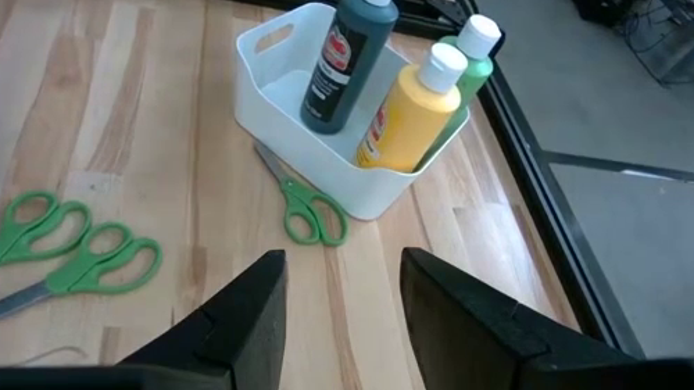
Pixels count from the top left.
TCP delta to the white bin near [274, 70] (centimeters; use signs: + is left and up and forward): +4.6, +1.7, +39.1
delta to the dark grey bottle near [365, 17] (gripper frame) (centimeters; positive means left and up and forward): -3.4, +6.6, +28.8
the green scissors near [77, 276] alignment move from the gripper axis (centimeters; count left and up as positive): +16.9, -10.2
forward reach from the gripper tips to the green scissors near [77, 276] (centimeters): 17.5
